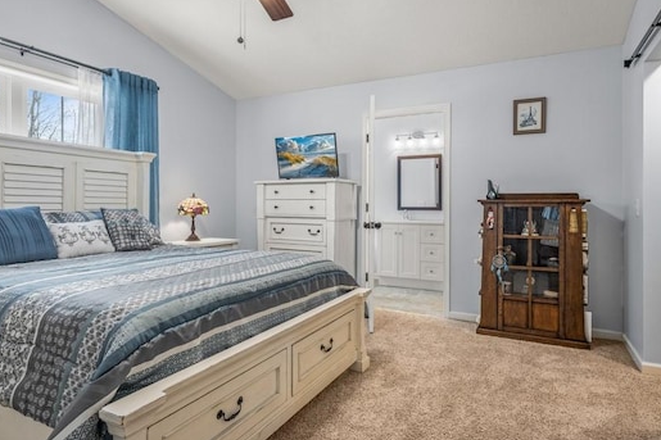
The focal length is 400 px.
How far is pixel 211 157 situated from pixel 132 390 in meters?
3.73

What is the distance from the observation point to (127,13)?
3676 mm

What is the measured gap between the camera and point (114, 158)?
347 cm

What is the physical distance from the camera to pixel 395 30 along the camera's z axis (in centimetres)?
330

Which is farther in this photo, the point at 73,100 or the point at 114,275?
the point at 73,100

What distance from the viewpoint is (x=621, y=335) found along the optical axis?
10.2ft

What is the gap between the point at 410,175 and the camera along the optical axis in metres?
5.25

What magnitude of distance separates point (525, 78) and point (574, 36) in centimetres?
48

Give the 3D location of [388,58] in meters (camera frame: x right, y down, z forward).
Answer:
(0.55, -1.53, 3.69)

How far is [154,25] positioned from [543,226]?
3.89 metres

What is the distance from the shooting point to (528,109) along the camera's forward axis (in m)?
3.39

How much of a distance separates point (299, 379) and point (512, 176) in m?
2.59

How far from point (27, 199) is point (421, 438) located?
2.99m

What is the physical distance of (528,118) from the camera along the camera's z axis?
3387mm

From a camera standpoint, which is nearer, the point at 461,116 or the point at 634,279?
the point at 634,279

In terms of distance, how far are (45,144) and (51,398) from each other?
236 centimetres

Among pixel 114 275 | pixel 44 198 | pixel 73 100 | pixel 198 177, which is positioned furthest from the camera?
pixel 198 177

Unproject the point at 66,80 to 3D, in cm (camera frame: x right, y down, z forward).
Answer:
(-220, -118, 344)

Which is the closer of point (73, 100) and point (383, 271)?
point (73, 100)

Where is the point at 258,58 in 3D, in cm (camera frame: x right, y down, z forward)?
(-72, -163, 401)

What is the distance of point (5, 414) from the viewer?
1531 mm

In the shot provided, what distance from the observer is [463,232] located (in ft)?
12.1

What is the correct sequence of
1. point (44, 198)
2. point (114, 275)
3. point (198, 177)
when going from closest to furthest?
point (114, 275) < point (44, 198) < point (198, 177)
